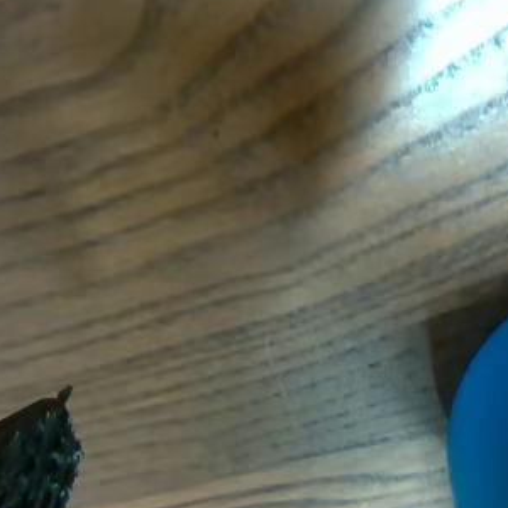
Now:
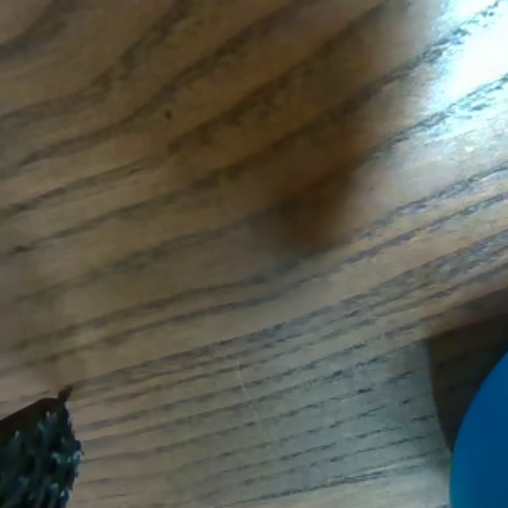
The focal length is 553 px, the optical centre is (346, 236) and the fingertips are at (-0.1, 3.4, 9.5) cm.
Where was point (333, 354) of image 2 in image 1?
[348, 333]
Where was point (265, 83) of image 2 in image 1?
[296, 108]
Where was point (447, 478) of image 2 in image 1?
[445, 444]
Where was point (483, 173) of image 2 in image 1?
[473, 181]
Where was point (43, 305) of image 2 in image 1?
[106, 291]
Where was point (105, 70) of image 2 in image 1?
[167, 99]
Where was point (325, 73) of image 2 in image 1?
[345, 100]
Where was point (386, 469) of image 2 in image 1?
[392, 435]
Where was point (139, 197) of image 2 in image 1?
[190, 200]
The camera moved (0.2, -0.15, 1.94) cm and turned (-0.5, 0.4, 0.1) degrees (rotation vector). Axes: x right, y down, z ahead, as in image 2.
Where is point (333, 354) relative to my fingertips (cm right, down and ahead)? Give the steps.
In image 1: (348, 333)
Lens distortion: small
Corrected for the turn = (348, 333) rotated by (0.5, -0.4, -0.1) degrees = (344, 328)
Disparity in y = 328 - 354 = -26 px
Pixels from centre = 328 - 236 = 92 px
Depth = (focal length · move down - pixels from centre · move ahead) / disparity = (553 · (-0.15) - 92 · 1.94) / (-26) = (-82.95 - 178.48) / (-26) = -261.43 / (-26) = 10.1 cm
Right of the camera = (x - centre x) · depth / focal length = (333 - 346) · 10.1 / 553 = -0.2 cm
Down from the camera = (y - centre y) · depth / focal length = (354 - 236) · 10.1 / 553 = 2.2 cm
From the fingertips = (right, down, depth) - fingertips = (-0.2, 2.2, 10.1) - (-0.1, 3.4, 9.5) = (-0.1, -1.2, 0.6) cm
Between the fingers? maybe
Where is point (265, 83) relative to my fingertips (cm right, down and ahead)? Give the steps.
In image 1: (296, 108)
Lens distortion: small
Corrected for the turn = (296, 108) rotated by (0.5, -0.4, -0.1) degrees = (292, 103)
Disparity in x = 292 - 265 = 27 px
Pixels from centre = 292 - 346 = -54 px
Depth = (focal length · move right - pixels from centre · move ahead) / disparity = (553 · 0.2 - (-54) · 1.94) / 27 = (110.6 - (-104.76)) / 27 = 215.36 / 27 = 8.0 cm
Right of the camera = (x - centre x) · depth / focal length = (265 - 346) · 8.0 / 553 = -1.2 cm
Down from the camera = (y - centre y) · depth / focal length = (83 - 236) · 8.0 / 553 = -2.2 cm
From the fingertips = (right, down, depth) - fingertips = (-1.2, -2.2, 8.0) - (-0.1, 3.4, 9.5) = (-1.1, -5.6, -1.5) cm
Between the fingers? no
